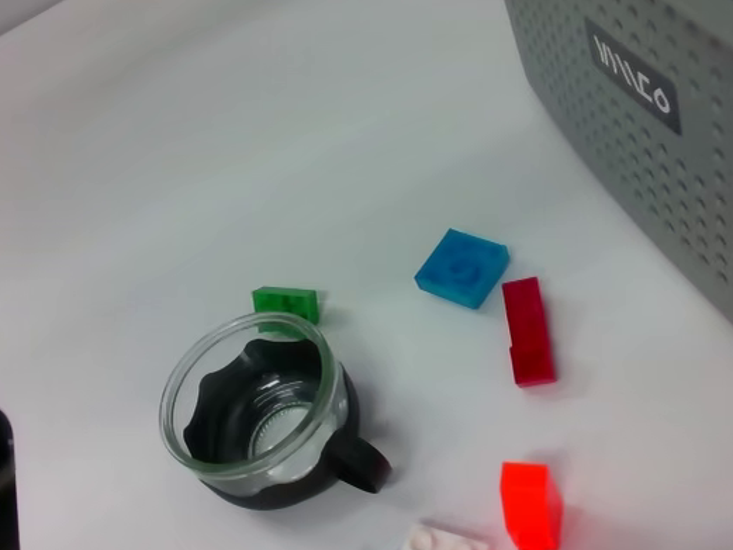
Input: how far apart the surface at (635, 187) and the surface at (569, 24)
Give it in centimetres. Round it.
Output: Approximately 7 centimetres.
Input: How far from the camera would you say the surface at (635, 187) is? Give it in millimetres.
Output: Approximately 341 millimetres.
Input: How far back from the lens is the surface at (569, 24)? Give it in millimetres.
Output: Approximately 323 millimetres.
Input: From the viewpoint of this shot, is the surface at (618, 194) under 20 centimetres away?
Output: No.
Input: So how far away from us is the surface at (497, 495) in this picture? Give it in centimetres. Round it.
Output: Approximately 33 centimetres.
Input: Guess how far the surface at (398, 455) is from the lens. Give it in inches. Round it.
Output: Approximately 14 inches.
